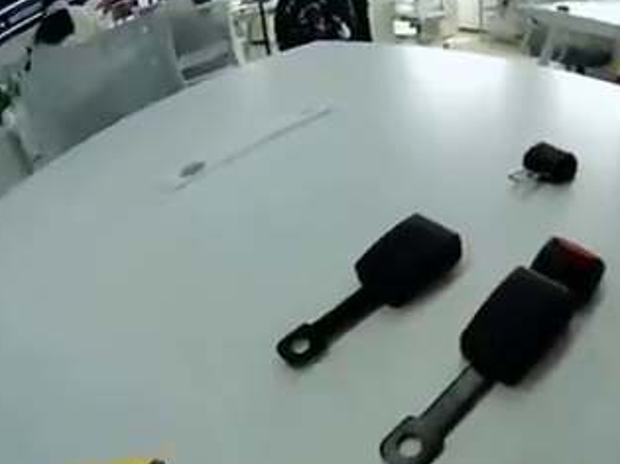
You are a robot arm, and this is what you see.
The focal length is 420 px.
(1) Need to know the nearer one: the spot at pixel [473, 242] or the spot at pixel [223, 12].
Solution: The spot at pixel [473, 242], I think.
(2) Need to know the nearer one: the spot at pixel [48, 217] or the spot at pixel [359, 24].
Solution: The spot at pixel [48, 217], I think.
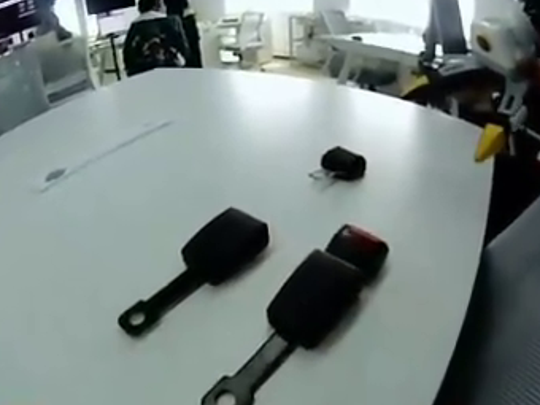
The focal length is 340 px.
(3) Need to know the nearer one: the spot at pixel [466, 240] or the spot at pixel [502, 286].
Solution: The spot at pixel [502, 286], I think.
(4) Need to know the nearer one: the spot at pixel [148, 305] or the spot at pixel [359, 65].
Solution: The spot at pixel [148, 305], I think.
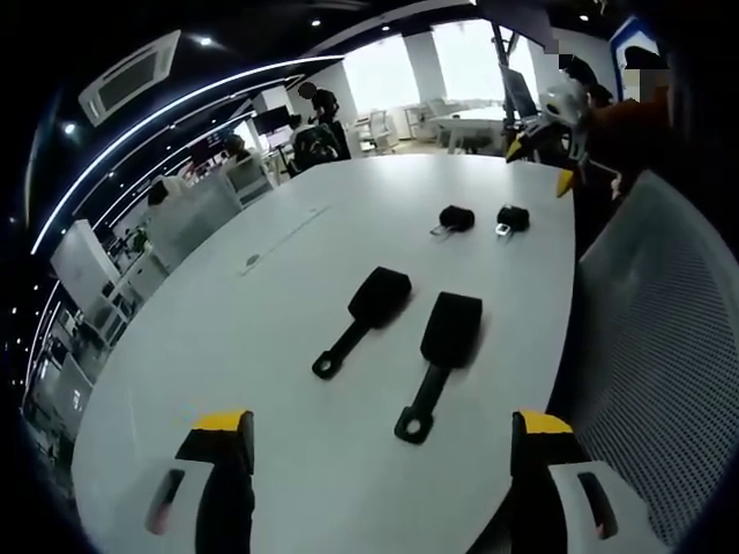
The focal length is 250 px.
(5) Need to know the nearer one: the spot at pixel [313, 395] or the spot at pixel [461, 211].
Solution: The spot at pixel [313, 395], I think.
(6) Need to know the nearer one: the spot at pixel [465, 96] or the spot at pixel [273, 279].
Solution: The spot at pixel [273, 279], I think.
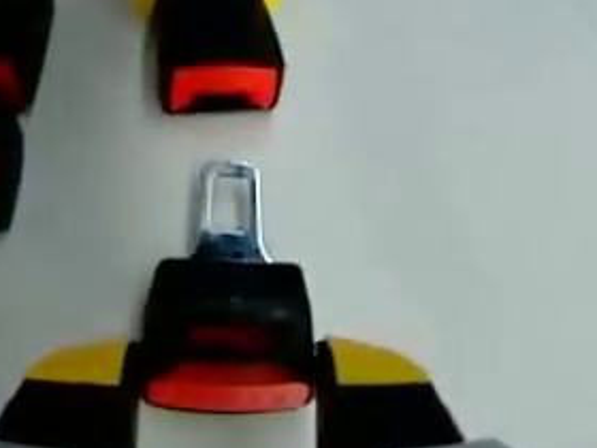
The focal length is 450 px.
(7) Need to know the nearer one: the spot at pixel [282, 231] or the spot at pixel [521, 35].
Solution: The spot at pixel [282, 231], I think.
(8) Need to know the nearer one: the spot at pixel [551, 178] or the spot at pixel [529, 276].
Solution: The spot at pixel [529, 276], I think.
